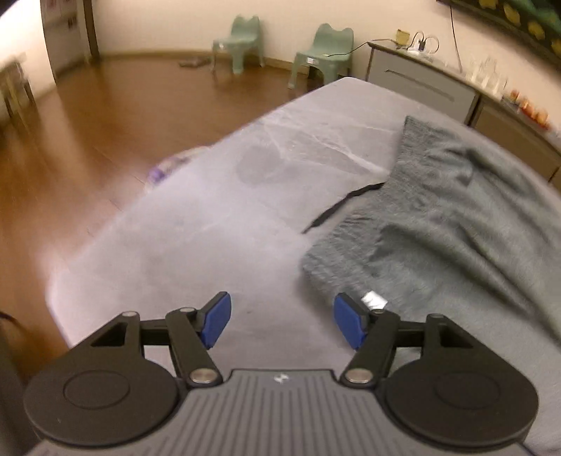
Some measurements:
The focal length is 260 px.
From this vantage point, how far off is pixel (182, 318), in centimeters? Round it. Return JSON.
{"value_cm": 8}

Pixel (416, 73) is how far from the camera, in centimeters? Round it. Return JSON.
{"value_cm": 106}

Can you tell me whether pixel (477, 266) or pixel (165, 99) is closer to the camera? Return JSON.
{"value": "pixel (477, 266)"}

